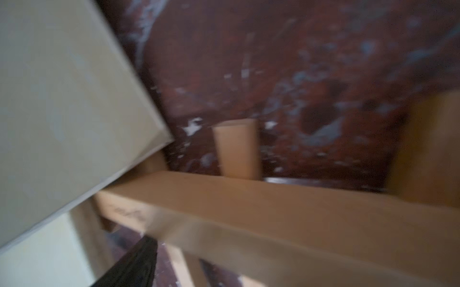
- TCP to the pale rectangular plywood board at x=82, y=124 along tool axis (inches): 0.8
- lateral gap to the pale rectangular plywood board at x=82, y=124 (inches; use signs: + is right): -3.1
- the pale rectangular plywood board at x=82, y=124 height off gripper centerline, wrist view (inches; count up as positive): +2.3
